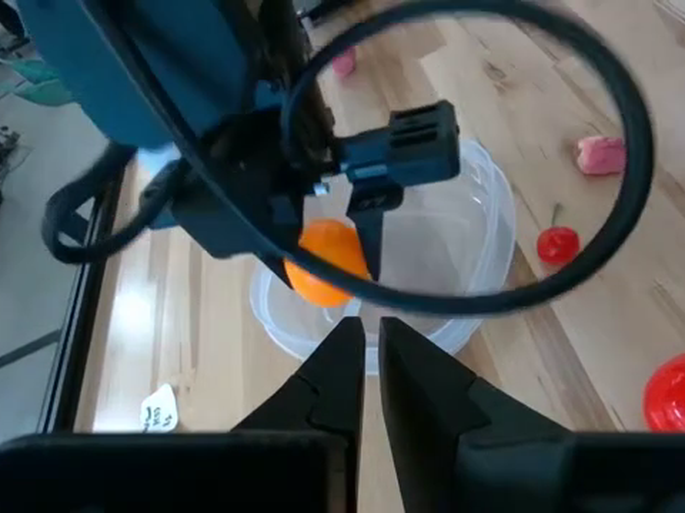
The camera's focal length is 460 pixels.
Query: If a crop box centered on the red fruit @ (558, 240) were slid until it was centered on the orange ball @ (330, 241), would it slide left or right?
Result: Left.
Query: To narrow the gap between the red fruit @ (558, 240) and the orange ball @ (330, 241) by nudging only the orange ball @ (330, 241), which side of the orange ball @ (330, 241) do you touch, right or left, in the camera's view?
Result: Left.
